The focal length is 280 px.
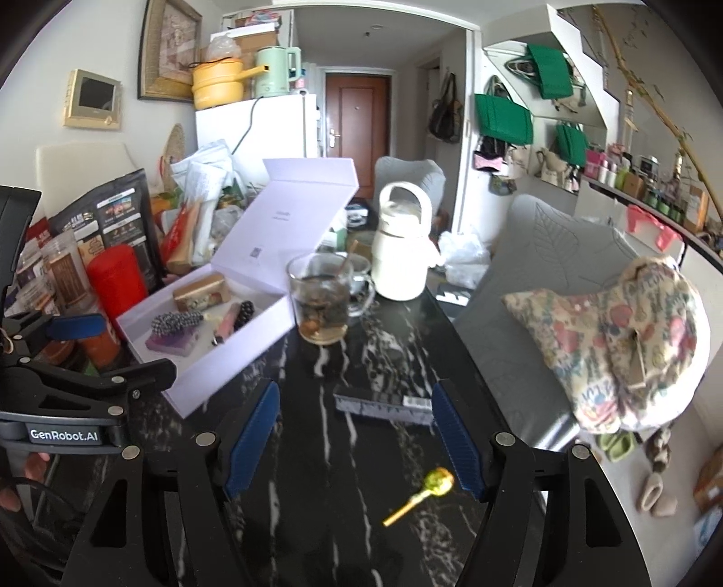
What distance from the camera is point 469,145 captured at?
63.44 inches

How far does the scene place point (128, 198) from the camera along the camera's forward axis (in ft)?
1.23

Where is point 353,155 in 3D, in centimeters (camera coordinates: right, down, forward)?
(-3.4, -220.0, 357.0)

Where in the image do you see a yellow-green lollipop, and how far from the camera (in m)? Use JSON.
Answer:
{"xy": [433, 486], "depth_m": 0.211}

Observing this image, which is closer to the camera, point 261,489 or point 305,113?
point 261,489

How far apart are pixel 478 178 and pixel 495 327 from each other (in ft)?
5.64

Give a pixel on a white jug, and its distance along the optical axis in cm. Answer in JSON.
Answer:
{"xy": [401, 252], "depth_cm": 42.9}

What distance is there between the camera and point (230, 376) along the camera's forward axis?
1.107ft

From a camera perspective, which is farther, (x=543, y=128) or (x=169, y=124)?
(x=543, y=128)

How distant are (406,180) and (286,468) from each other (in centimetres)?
82.4

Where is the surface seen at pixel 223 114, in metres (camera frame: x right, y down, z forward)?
(-0.530, -0.780, 0.823)

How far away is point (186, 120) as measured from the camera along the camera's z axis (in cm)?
85.4

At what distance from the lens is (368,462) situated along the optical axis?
0.25 m

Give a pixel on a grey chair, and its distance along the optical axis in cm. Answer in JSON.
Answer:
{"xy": [542, 280], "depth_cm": 43.7}

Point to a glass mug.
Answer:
[323,297]

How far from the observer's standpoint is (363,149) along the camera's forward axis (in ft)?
11.62

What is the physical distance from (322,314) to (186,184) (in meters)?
0.60

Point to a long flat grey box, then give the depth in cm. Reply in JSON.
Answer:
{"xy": [384, 406], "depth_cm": 28.5}

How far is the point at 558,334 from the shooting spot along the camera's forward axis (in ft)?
1.02

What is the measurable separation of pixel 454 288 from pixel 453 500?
1.71 metres

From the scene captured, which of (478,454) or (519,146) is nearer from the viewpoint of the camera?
(478,454)

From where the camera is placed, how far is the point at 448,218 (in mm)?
2135
